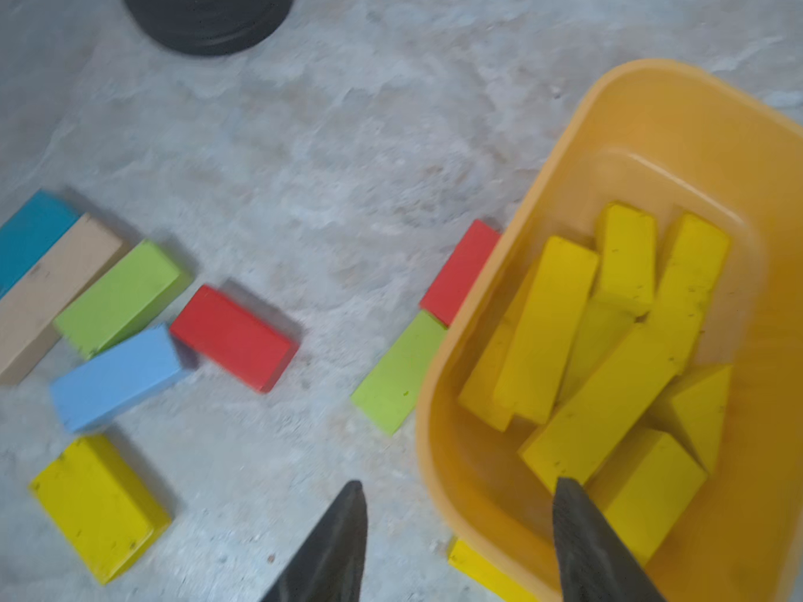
A person facing the same way as the camera: which side of the red block at pixel (213, 327) is the yellow building block at pixel (91, 493) on for them, left or right?
Left
Would the left arm have the shorter reach to the yellow building block at pixel (91, 493), if arms stood at the photo's left and right edges?
Yes
If the robot kept only the left half of the image, would the part of the orange-yellow plastic tub at pixel (670, 143) still be visible?
No
